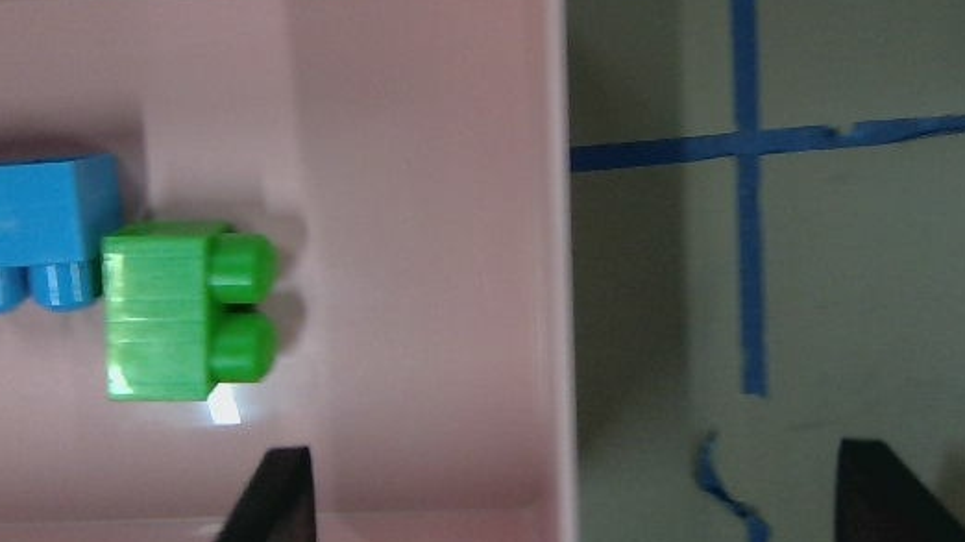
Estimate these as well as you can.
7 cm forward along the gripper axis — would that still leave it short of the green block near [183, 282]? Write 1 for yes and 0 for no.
1
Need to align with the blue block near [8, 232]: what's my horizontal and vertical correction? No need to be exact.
20 cm left and 1 cm up to line up with the blue block near [8, 232].
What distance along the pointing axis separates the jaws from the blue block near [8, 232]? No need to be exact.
Close to 16 cm.
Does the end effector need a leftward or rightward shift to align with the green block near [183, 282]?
Left, as far as I can tell.
